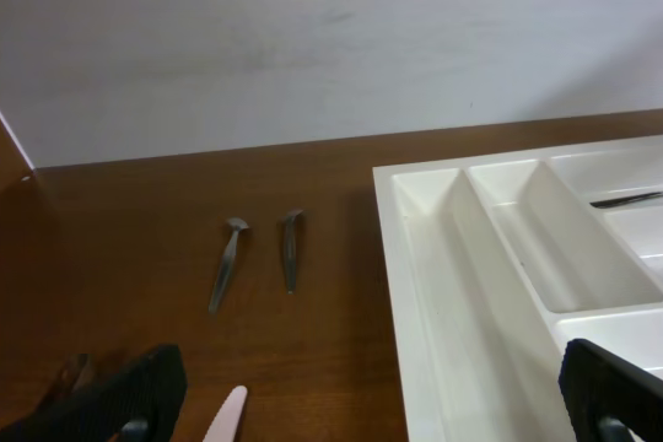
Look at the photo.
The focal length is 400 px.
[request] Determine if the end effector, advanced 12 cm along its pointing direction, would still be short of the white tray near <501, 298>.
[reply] yes
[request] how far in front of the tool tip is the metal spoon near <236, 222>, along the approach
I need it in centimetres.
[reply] 32.1
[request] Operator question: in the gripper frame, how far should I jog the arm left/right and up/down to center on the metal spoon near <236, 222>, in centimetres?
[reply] left by 15.3; down by 12.1
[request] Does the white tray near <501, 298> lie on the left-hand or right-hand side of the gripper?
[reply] right
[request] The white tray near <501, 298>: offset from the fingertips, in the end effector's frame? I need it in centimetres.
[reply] right by 9.9; down by 11.9; forward by 18.3
